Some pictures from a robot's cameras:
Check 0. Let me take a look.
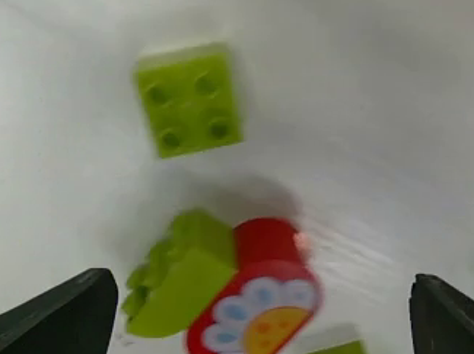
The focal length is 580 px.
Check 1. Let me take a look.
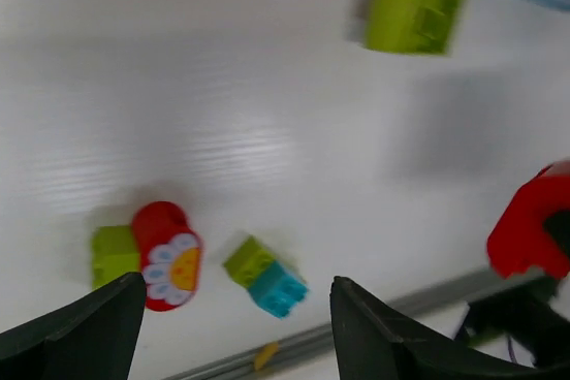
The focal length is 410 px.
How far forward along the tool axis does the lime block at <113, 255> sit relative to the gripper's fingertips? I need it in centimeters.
Roughly 5.1 cm ahead of the tips.
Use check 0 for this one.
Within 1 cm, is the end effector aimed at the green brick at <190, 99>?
Nope
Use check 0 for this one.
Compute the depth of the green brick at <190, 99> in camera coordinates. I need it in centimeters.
Roughly 19.1 cm from the viewpoint.
